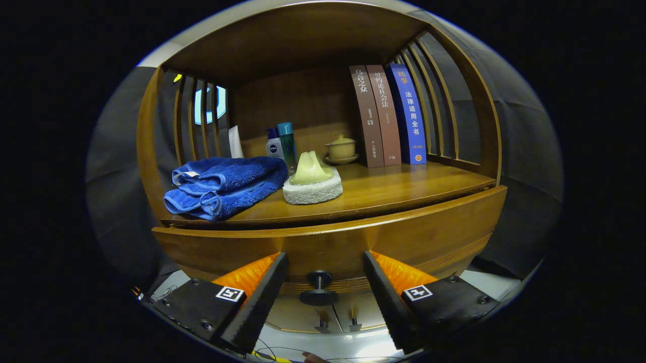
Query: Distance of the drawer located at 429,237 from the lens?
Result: 127 millimeters
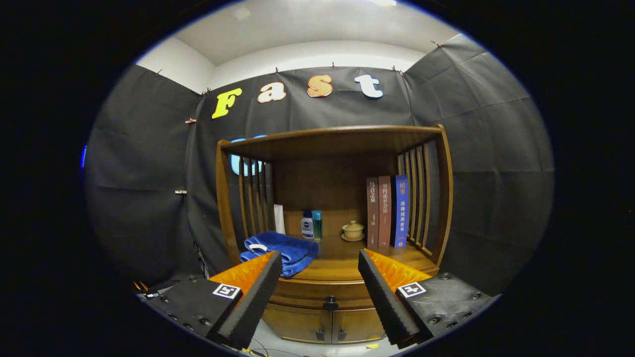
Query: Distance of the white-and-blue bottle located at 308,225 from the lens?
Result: 631 millimeters
